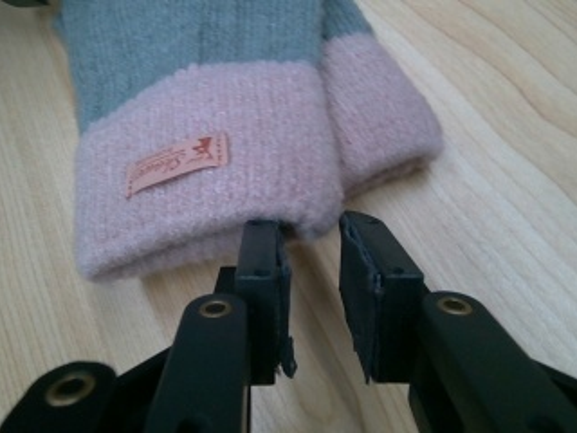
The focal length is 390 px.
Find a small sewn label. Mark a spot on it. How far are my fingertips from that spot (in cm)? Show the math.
Where the fingertips would meet: at (308, 239), depth ≈ 11.2 cm
Small sewn label: at (175, 165), depth ≈ 11.9 cm
Ahead = object depth − fingertip depth = 11.9 − 11.2 = 0.7 cm
Right of the fingertips ≈ -4.0 cm
Down from the fingertips ≈ -2.2 cm
Straight-line distance = √(ahead² + right² + down²) = √(0.7² + (-4.0)² + (-2.2)²) = 4.6 cm
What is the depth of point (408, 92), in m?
0.134
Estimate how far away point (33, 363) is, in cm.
12.7
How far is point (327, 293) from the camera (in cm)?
12.2
